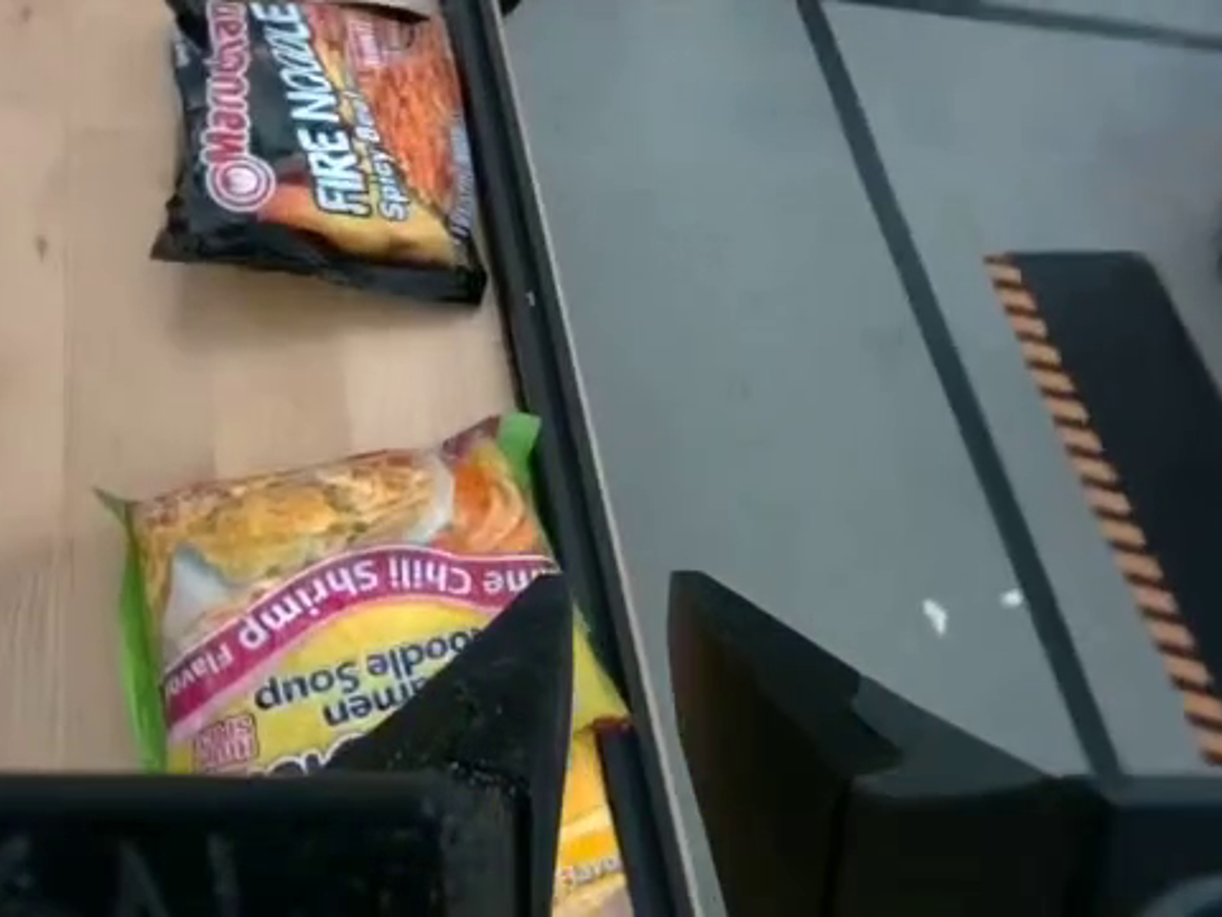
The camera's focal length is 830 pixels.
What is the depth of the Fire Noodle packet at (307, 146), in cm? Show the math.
Physical size ≈ 10.5 cm
Edges: (183, 139), (470, 157)
Size in pixels = √((470 − 183)² + (157 − 139)²) = 288 px
Depth = focal length × physical size ÷ size in pixels = 830 × 10.5 ÷ 288 = 30.3 cm
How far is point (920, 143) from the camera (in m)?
1.805
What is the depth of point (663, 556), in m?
1.257
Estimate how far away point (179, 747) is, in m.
0.214
